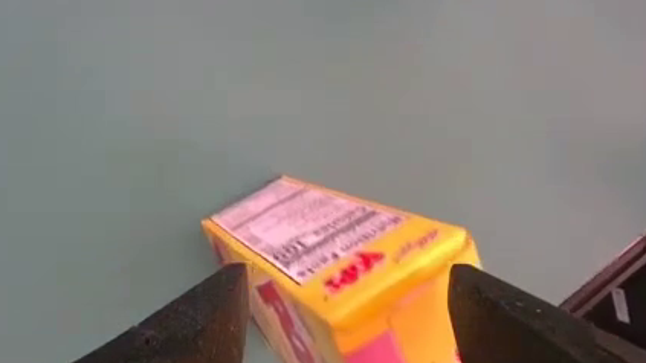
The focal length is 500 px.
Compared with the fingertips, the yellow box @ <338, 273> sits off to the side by 2 millimeters to the left.
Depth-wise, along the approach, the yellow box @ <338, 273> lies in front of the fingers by 13 millimeters.
